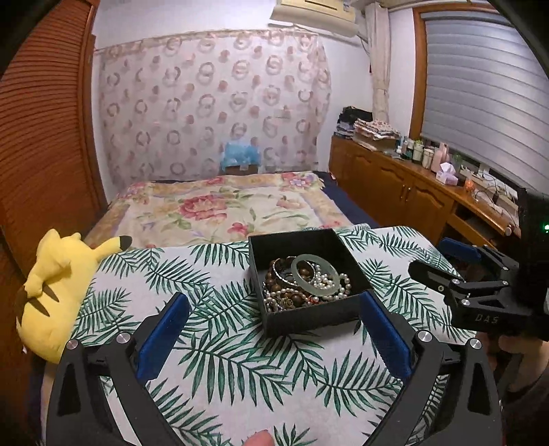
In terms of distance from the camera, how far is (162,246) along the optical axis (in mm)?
766

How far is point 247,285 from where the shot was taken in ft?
0.950

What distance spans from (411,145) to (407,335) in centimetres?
194.4

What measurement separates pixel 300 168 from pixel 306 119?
0.532 metres

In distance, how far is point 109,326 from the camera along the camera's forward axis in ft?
0.656

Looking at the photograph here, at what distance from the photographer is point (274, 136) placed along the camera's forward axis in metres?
1.936

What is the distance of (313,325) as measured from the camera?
22.7cm

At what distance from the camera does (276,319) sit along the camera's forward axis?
200mm

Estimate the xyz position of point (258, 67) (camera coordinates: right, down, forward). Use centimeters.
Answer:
(-14.9, -154.2, 151.4)

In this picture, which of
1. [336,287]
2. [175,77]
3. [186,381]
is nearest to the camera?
[186,381]

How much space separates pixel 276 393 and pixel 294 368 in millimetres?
36

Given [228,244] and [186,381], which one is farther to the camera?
[228,244]

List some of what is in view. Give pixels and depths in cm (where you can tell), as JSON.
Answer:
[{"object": "open black box", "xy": [309, 319], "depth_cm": 21.6}, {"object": "palm-leaf cloth", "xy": [206, 360], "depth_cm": 19.4}, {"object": "pale green bangle", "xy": [314, 274]}, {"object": "yellow plush toy", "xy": [58, 292]}, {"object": "wooden cabinet", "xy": [395, 196], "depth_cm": 137.2}, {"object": "floral cover", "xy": [223, 209], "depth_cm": 105.2}]

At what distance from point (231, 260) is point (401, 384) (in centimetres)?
30.2

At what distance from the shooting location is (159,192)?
116.6 centimetres

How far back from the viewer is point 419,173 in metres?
1.123

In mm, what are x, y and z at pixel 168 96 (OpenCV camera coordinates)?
(-963, -1247, 1443)

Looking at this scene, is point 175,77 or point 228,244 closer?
point 228,244
